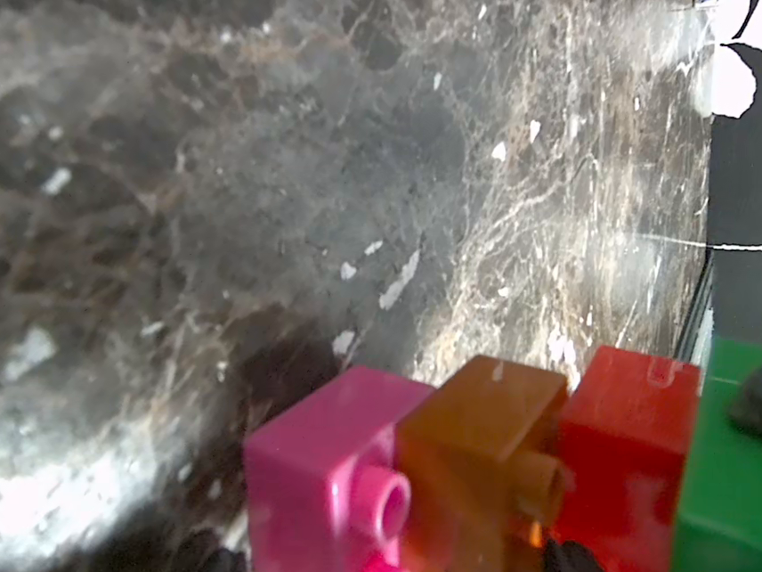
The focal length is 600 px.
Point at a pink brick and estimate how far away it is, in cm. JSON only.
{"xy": [326, 486], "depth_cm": 9.0}
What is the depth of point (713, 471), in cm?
7.9
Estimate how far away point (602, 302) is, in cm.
28.6
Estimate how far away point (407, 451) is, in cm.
9.9
